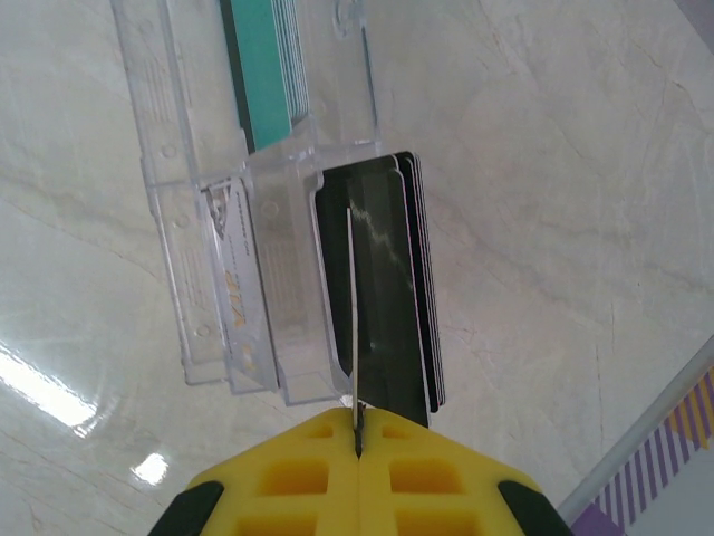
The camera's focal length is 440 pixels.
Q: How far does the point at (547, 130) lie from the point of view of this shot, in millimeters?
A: 263 mm
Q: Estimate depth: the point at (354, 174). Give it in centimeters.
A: 14.8 cm
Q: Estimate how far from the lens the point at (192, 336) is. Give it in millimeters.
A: 244 mm
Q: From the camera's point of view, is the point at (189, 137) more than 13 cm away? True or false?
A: true
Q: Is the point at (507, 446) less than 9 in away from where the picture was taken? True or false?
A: false
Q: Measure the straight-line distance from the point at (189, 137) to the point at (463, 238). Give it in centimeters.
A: 16.4 cm
